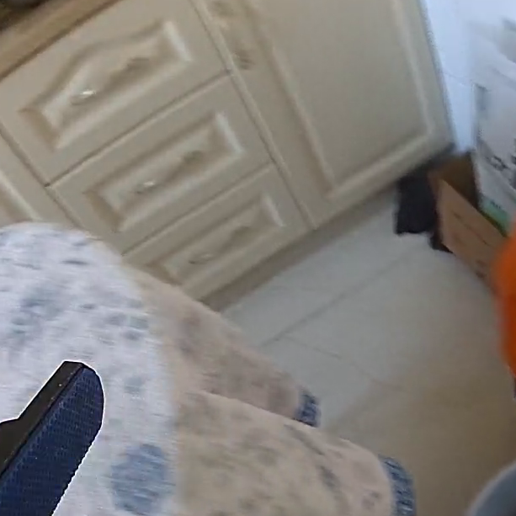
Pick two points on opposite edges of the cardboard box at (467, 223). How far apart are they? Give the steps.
Actual span ≈ 24.2 cm
Edges: (442, 164), (490, 278)
Span in pixels = √((490 - 442)² + (278 - 164)²) = 124 px
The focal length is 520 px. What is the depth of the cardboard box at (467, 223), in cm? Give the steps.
Distance from the camera = focal length × actual span / span in pixels = 520 × 24.2 / 124 = 101.5 cm
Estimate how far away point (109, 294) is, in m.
0.329
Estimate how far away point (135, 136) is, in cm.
88.8
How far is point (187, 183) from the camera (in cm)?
98.7
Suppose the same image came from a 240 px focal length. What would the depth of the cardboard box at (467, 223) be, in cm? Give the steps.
Distance from the camera = focal length × actual span / span in pixels = 240 × 24.2 / 124 = 46.8 cm
